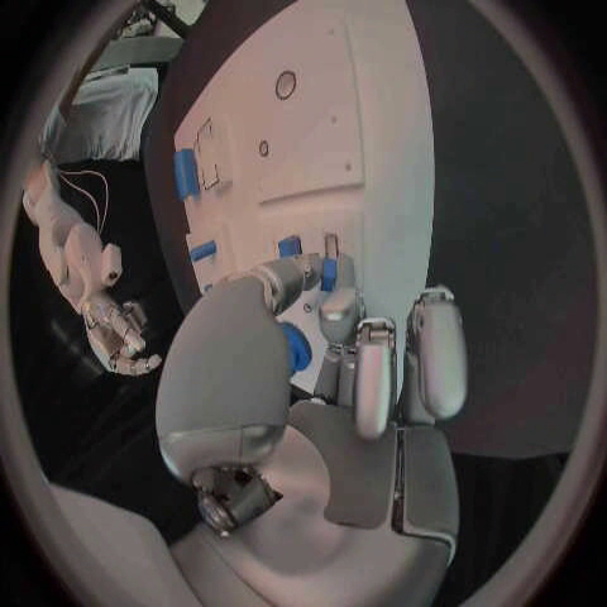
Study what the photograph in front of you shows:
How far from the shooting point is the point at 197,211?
22.3cm

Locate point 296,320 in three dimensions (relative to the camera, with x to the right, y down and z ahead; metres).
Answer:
(-0.009, 0.014, 0.179)

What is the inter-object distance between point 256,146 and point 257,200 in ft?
0.144

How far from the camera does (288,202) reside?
13.7cm

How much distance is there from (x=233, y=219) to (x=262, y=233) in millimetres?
50

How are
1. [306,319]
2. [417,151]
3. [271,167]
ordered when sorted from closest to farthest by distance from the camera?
1. [417,151]
2. [271,167]
3. [306,319]

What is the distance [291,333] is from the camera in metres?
0.177

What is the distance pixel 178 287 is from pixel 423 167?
0.527 m

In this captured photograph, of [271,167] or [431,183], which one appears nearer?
[431,183]

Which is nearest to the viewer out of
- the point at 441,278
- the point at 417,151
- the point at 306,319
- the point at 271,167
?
the point at 417,151

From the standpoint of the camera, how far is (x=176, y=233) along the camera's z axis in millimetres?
301

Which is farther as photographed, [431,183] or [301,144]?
[301,144]

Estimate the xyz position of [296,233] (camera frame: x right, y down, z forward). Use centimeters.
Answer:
(-0.7, -4.9, 14.3)

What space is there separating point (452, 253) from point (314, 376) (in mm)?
169

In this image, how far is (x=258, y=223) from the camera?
16.2cm

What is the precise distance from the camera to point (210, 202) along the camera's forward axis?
197mm

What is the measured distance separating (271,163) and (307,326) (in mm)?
130

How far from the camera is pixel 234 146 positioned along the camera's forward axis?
0.474ft

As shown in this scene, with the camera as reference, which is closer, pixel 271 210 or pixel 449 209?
pixel 449 209

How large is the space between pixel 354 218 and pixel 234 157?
5.58 inches

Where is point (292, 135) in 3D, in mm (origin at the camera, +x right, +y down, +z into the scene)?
(-10, -108, 111)

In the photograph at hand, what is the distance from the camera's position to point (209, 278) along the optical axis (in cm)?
24.4

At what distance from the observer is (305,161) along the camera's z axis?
0.374 feet
